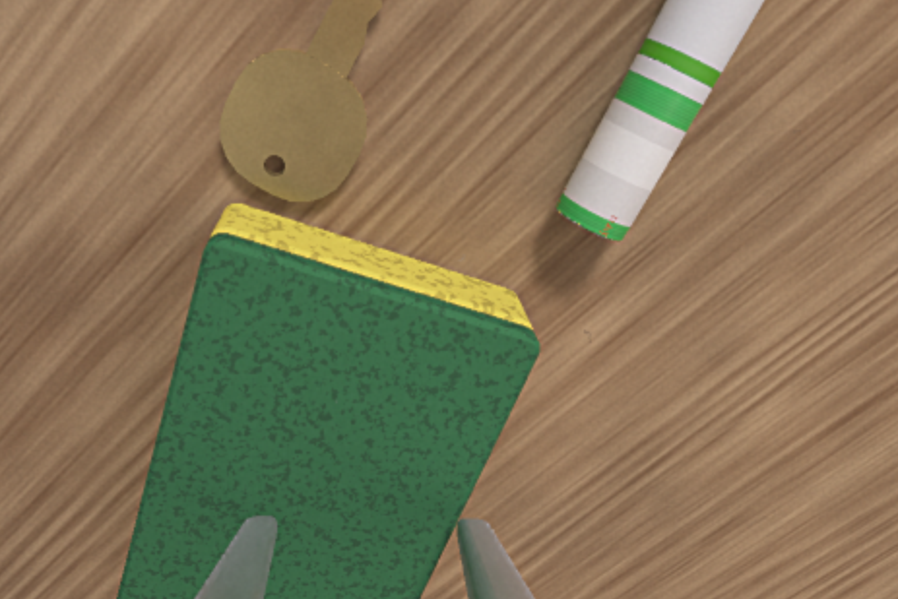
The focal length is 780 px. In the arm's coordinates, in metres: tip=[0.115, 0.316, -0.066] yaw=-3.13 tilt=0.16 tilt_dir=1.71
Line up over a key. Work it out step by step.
Key: at (315, 84)
Going straight down, the gripper lands at: (366, 511)
Offset right in the image ≈ -0.010 m
Offset up in the image ≈ 0.079 m
Image right, in the arm's axes = (cos(yaw), sin(yaw)) = (cos(-3.13), sin(-3.13)) = (-1.000, -0.012)
Image up, in the arm's axes = (-sin(yaw), cos(yaw)) = (0.012, -1.000)
Move = offset right · image right + offset up · image up = -0.010 · (-1.000, -0.012) + 0.079 · (0.012, -1.000) = (0.011, -0.079) m
Goal = tip + move = (0.115, 0.316) + (0.011, -0.079) = (0.126, 0.237) m
Length of the move = √(0.011² + (-0.079)²) = 0.080 m
Already lined up (within 0.02 m)? 0.080 ≥ 0.02, so no
